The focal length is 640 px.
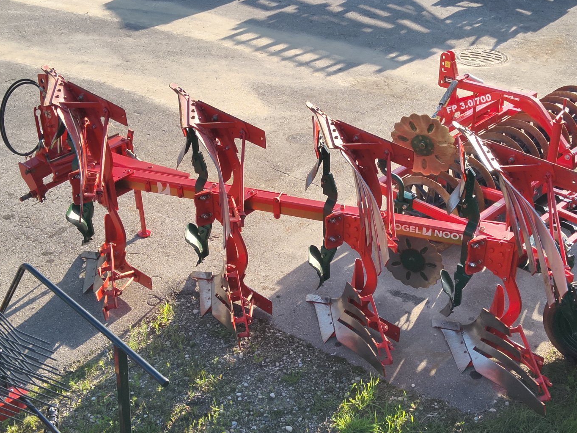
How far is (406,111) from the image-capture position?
8824 mm

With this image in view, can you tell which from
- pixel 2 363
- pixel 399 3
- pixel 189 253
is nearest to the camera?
pixel 2 363

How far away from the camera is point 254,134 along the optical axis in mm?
4743

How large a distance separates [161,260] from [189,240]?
4.36 ft

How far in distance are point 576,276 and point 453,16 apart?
7.30 metres

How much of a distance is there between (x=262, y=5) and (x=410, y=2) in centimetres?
289

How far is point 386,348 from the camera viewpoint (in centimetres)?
482

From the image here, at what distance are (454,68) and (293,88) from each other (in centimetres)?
338

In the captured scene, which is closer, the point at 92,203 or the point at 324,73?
the point at 92,203

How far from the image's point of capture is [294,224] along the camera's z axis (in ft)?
22.1

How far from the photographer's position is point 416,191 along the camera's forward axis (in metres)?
6.09

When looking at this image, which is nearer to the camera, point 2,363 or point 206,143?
point 2,363

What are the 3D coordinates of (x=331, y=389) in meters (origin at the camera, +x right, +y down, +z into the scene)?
(0.32, 1.28, 4.69)

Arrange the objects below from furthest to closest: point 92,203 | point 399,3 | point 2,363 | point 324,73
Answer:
point 399,3 → point 324,73 → point 92,203 → point 2,363

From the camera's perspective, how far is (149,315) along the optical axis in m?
5.53

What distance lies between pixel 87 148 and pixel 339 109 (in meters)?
4.26

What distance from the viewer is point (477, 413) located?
4446 mm

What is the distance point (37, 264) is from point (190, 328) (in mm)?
1876

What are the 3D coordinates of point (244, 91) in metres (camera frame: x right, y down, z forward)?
(-0.66, -1.86, 9.57)

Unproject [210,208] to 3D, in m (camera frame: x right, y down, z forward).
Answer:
(-0.60, -0.06, 4.98)

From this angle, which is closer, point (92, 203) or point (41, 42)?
point (92, 203)

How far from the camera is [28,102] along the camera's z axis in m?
9.61

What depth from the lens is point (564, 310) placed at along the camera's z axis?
4485 millimetres
